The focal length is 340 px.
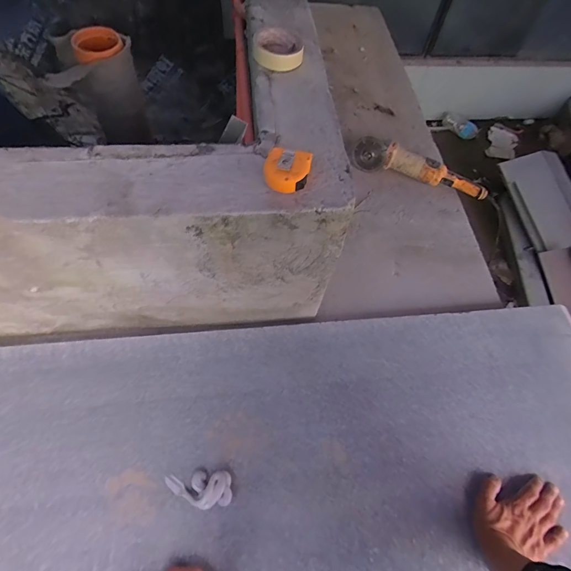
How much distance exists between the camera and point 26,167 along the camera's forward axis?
1.476 ft

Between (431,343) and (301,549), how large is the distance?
468 millimetres

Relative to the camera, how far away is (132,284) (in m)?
0.573

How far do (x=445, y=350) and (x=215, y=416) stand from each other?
50.6cm

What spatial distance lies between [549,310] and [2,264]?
106.5 centimetres

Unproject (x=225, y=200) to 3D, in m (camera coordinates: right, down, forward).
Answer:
(-0.077, -0.110, 0.441)

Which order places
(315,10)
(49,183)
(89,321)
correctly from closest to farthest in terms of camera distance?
(49,183) < (89,321) < (315,10)

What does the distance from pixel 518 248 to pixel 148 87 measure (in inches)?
82.26

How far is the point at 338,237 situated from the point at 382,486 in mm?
465

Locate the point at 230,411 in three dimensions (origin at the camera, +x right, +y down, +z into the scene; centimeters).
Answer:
(-10.8, 24.7, 67.3)

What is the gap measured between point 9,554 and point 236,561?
1.193ft

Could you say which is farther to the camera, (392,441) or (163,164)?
(392,441)

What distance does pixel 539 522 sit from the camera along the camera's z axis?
1.921 feet

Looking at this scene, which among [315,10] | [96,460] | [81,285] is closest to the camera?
[81,285]

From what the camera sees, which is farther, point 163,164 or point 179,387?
point 179,387

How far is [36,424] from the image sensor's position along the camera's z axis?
2.063 ft

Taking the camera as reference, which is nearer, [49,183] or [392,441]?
[49,183]

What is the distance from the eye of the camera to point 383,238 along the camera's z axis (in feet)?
3.033

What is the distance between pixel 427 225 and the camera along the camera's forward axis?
0.973 m

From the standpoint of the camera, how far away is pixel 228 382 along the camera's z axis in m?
0.697

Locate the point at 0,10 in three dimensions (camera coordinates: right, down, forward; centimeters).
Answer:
(-35.3, -34.2, 42.6)

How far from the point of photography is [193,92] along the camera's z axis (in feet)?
5.748

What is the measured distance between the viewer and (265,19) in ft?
2.167
